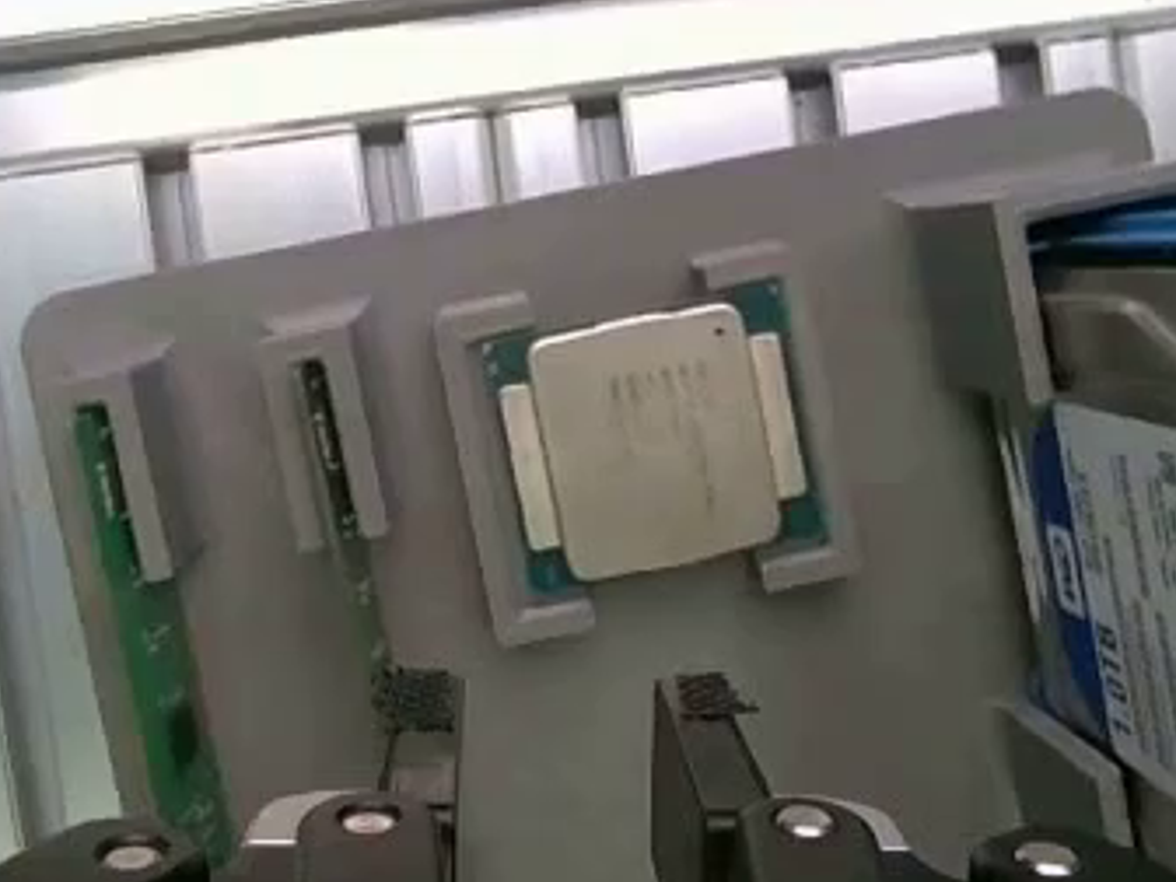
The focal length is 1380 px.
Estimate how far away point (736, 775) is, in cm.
12.5
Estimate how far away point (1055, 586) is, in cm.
23.3
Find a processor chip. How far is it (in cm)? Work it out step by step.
Position in the image: (645, 400)
Edge pixels: (631, 318), (680, 562)
Apparent span = sqrt((680 - 631)^2 + (562 - 318)^2) = 249 px
Actual span: about 4.3 cm
Distance from the camera = focal length * actual span / apparent span = 1380 * 4.3 / 249 = 23.8 cm
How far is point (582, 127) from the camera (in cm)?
25.6
